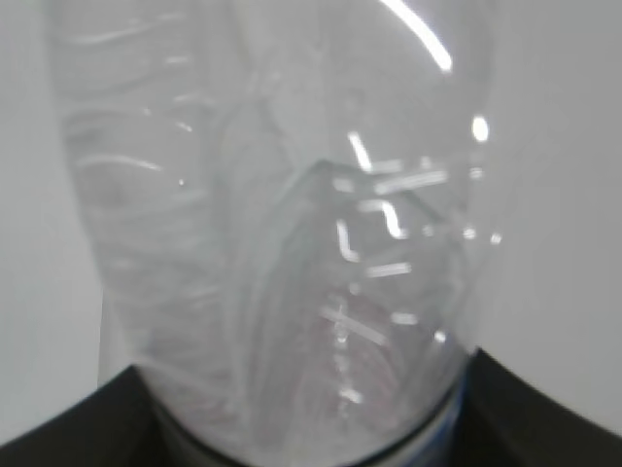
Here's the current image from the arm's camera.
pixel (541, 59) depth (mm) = 372
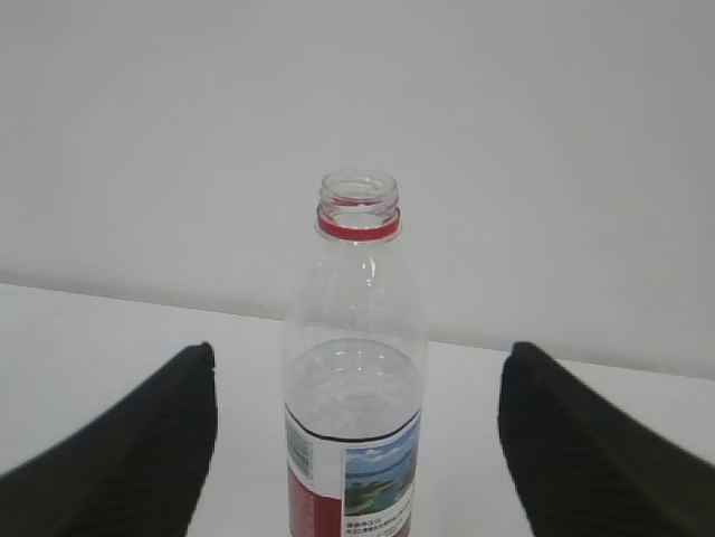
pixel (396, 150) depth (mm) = 416
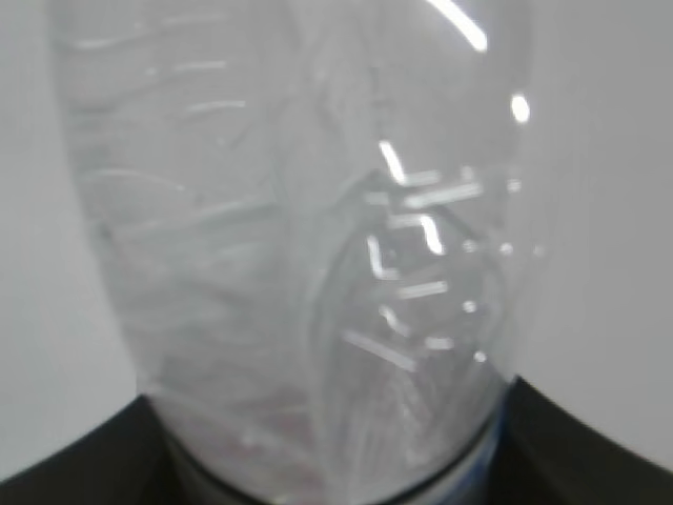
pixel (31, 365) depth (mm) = 226
